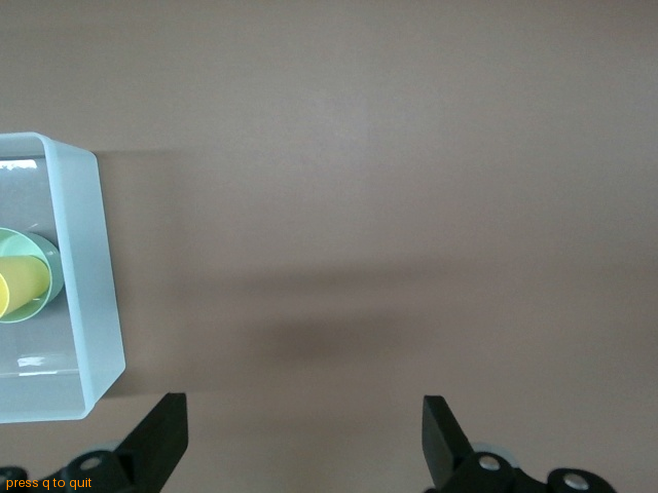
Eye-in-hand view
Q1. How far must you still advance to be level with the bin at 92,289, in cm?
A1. Approx. 32 cm.

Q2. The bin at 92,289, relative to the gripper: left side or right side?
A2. Left.

